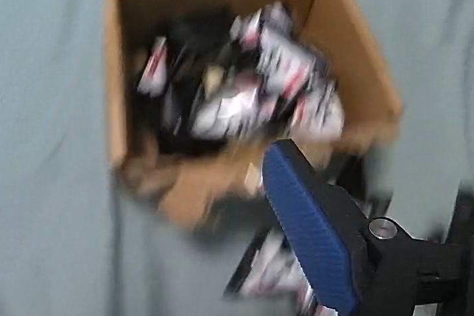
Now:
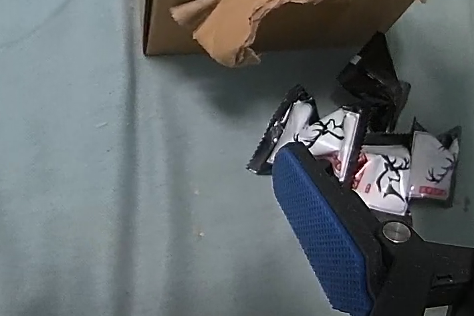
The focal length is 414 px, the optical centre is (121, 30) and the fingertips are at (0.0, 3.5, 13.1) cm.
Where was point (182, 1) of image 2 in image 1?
[145, 181]
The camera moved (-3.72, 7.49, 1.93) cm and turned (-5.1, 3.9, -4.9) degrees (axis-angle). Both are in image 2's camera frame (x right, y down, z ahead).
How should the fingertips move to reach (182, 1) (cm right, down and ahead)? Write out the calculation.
In image 1: (145, 181)
Lens distortion: small
Without the rotation = (145, 181) rotated by (5.1, -3.9, 4.9) degrees = (105, 141)
Parallax in y = 141 - 1 = 140 px
Pixels from centre = 141 - 30 = 111 px
Depth = (focal length * move down - pixels from centre * move ahead) / parallax = (414 * 7.49 - 111 * 1.93) / 140 = (3100.86 - 214.23) / 140 = 2886.63 / 140 = 20.6 cm
Right of the camera = (x - centre x) * depth / focal length = (182 - 121) * 20.6 / 414 = 3.0 cm
Down from the camera = (y - centre y) * depth / focal length = (1 - 30) * 20.6 / 414 = -1.4 cm
Offset = (right, down, depth) - fingertips = (3.0, -1.4, 20.6) - (0.0, 3.5, 13.1) = (3.0, -4.9, 7.5) cm
If I closed now, would that point be between the fingertips? no
